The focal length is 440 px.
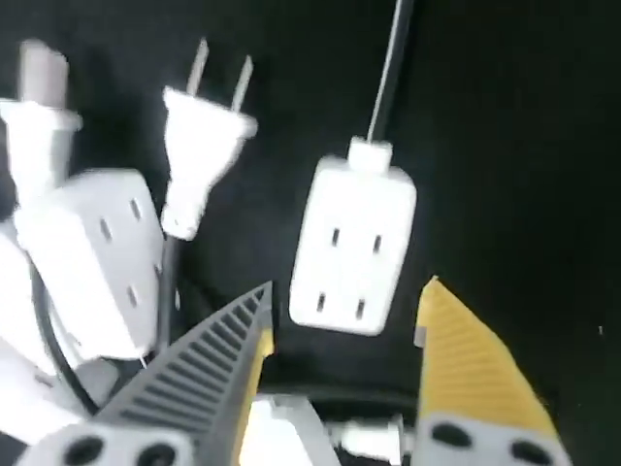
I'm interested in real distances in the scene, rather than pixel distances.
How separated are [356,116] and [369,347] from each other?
0.08m

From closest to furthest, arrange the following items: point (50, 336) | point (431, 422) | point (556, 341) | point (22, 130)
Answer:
point (431, 422) → point (22, 130) → point (50, 336) → point (556, 341)

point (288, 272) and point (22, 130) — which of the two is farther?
point (288, 272)

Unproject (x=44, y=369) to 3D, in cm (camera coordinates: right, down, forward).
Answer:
(-8.2, 4.6, 14.3)

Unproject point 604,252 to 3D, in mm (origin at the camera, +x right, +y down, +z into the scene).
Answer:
(98, 8, 143)

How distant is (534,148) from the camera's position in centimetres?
12.8

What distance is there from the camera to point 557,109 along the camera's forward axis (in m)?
0.12

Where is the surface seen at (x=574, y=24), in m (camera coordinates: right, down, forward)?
(0.071, -0.053, 0.115)

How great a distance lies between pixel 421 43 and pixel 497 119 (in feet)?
0.10

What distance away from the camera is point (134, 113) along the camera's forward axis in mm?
124

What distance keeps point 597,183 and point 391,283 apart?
0.230 feet

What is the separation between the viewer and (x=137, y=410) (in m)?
0.08

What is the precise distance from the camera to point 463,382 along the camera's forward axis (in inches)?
3.38

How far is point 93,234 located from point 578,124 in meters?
0.13

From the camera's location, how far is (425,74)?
120mm

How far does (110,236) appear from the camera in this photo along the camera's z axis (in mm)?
113

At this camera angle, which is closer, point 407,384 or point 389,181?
point 389,181

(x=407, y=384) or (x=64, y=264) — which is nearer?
(x=64, y=264)

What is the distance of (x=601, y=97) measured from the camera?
4.82 inches

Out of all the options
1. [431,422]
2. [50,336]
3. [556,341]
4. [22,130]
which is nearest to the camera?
[431,422]

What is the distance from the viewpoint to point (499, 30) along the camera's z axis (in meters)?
0.12

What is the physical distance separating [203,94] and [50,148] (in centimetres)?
4.1

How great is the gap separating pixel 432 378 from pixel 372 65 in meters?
0.08
